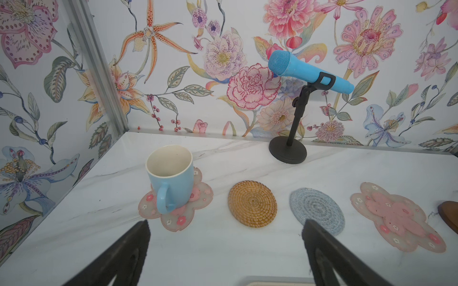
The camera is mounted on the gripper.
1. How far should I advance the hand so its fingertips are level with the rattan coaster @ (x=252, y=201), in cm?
19.7 centimeters
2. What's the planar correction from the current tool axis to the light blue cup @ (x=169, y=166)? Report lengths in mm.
Left 118 millimeters, down 114 millimeters
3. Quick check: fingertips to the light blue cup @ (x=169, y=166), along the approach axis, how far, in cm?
22.2 centimeters
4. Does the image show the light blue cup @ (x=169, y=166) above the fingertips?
Yep
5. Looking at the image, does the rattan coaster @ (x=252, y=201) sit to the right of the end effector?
Yep
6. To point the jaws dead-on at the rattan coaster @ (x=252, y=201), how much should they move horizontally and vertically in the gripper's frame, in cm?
Right 5.9 centimeters, down 18.7 centimeters
